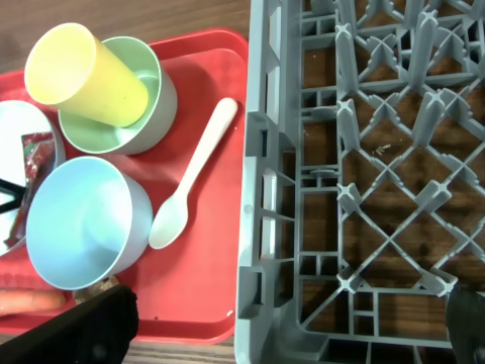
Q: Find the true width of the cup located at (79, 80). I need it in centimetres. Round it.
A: 7 cm
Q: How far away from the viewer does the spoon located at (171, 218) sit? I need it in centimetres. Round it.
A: 31 cm
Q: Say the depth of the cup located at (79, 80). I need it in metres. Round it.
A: 0.29 m
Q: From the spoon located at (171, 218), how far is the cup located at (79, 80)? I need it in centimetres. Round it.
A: 15 cm
